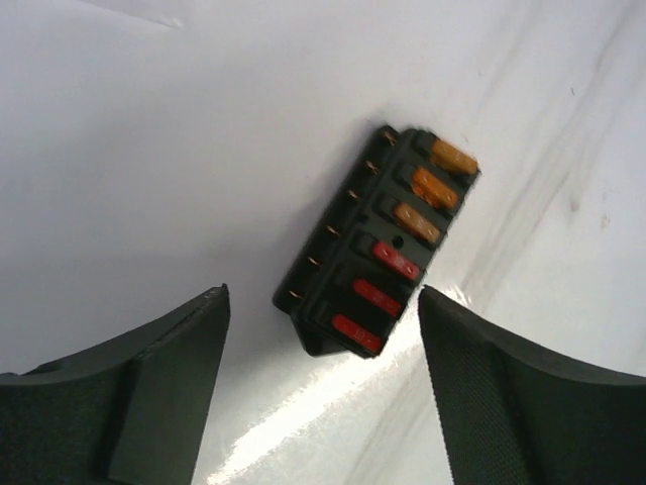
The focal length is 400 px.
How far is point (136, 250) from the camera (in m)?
0.158
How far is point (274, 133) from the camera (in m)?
0.172
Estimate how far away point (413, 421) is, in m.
0.193
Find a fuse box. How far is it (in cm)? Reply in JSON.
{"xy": [350, 282], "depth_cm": 14.9}
